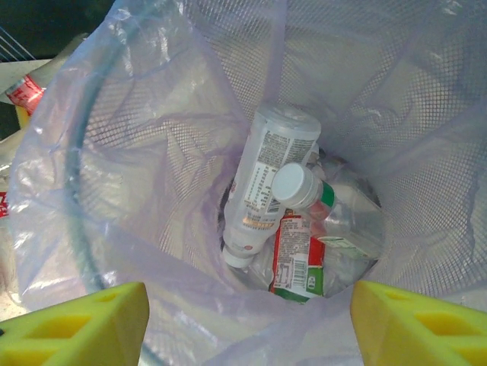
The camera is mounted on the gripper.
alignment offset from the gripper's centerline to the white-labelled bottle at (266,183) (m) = 0.020 to the right, 0.058 down
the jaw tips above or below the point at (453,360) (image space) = above
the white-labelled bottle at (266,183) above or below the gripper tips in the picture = above
